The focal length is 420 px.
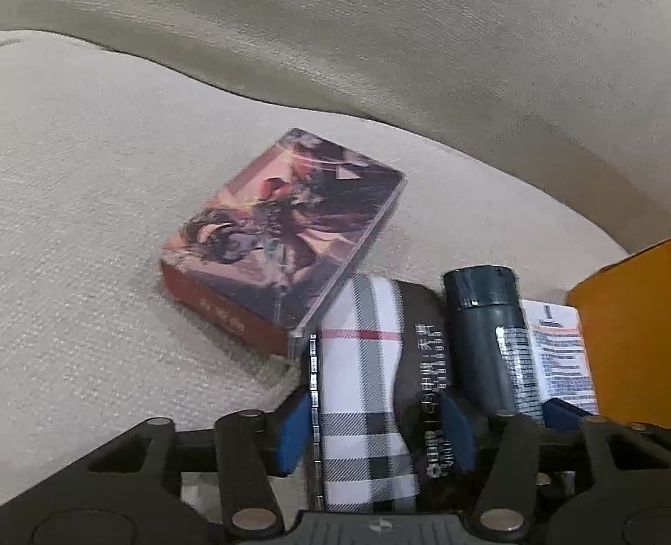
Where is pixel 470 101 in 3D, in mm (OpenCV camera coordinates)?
(81, -107, 235)

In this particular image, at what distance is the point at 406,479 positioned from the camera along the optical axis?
4.90 inches

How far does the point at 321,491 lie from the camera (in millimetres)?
119

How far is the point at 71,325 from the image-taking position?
130mm

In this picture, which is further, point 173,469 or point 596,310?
point 596,310

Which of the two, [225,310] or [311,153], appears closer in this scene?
[225,310]

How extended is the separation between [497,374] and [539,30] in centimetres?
20.0

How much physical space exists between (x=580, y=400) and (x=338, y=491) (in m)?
0.12

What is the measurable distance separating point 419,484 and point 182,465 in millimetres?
77

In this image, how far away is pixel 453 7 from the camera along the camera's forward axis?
19.3 centimetres

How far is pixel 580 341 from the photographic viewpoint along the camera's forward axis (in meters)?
0.19

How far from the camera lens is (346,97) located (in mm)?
234

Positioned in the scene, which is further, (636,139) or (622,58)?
(636,139)

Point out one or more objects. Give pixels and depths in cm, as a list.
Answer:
- sofa [67,213]: 14.6 cm
- plaid case [360,399]: 13.4 cm

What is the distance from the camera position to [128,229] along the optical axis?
0.504 ft

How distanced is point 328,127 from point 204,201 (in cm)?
8.7

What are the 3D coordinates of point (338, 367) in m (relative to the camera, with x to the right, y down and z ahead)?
(0.001, 0.031, 0.137)

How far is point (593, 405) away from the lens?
0.555 feet
